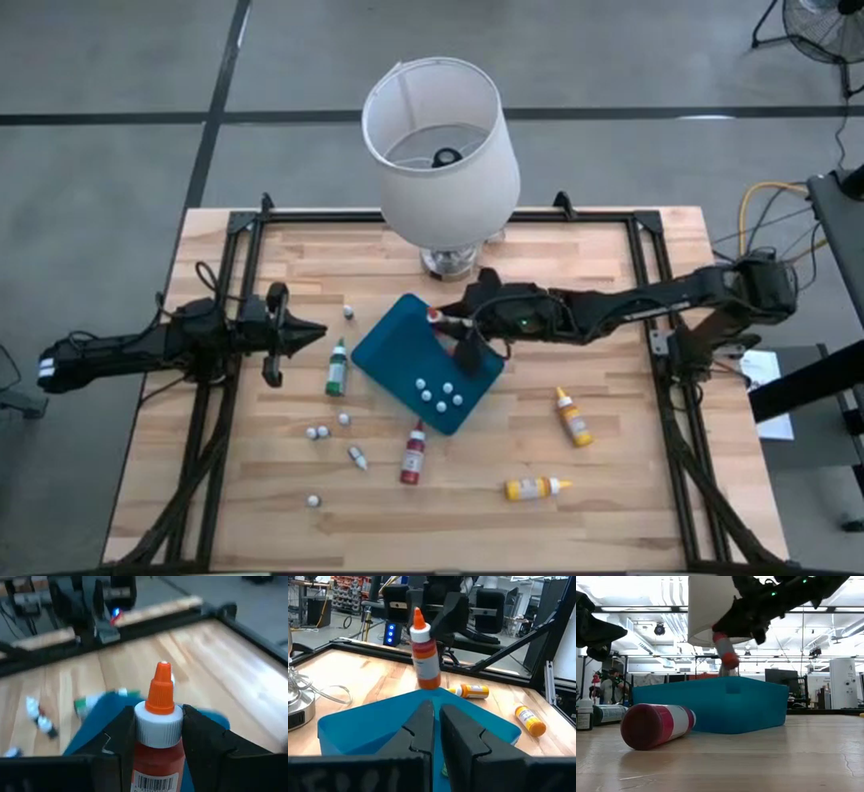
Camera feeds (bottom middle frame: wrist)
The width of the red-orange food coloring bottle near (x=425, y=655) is 2.9 cm.
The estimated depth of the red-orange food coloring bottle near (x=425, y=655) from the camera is 25.6 cm.
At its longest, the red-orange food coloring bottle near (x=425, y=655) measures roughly 9.7 cm.
